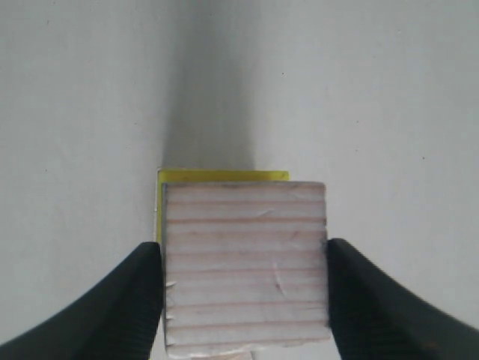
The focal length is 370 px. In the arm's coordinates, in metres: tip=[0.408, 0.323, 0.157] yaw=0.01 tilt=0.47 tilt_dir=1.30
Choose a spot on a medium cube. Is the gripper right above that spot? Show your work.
Medium cube: pixel (245, 259)
Where the gripper would land: (243, 268)
Offset right in the image ≈ -0.001 m
Offset up in the image ≈ 0.005 m
Image right, in the arm's axes = (cos(yaw), sin(yaw)) = (cos(0.01), sin(0.01)) = (1.000, 0.010)
Image up, in the arm's axes = (-sin(yaw), cos(yaw)) = (-0.010, 1.000)
Move = offset right · image right + offset up · image up = -0.001 · (1.000, 0.010) + 0.005 · (-0.010, 1.000) = (-0.001, 0.005) m
Target = tip + move = (0.408, 0.323) + (-0.001, 0.005) = (0.407, 0.328) m
Distance to move = √((-0.001)² + 0.005²) = 0.005 m
Lined up (within 0.02 m)? 0.005 < 0.02, so yes
